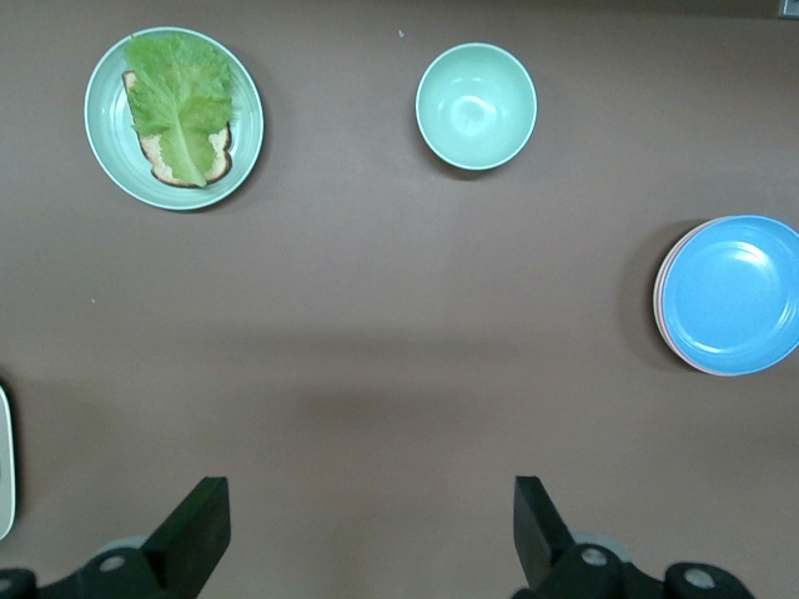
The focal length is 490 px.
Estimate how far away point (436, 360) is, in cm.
62.1
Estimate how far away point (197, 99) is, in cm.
53.7
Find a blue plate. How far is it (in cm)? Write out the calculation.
Position in the image: (735, 293)
Edge pixels: (725, 217), (725, 376)
Apparent span = 376 − 217 = 159 px
True span ≈ 20.1 cm
Distance from the camera = focal length × true span ÷ apparent span = 490 × 20.1 ÷ 159 = 61.9 cm
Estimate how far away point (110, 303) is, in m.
0.597
